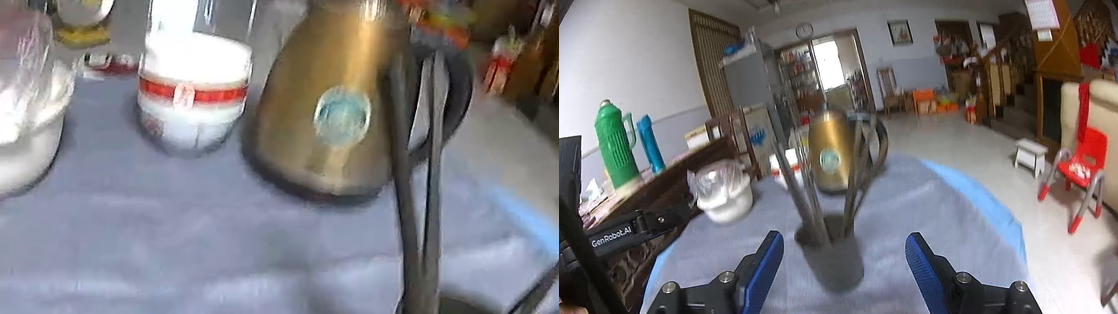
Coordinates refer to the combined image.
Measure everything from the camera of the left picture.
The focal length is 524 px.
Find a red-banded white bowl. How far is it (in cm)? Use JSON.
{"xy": [196, 101], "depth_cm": 49.4}
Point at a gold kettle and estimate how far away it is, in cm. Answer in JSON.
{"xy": [337, 114], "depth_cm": 47.3}
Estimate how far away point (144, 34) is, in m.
2.706
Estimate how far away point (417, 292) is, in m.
0.281
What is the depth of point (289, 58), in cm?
48.7
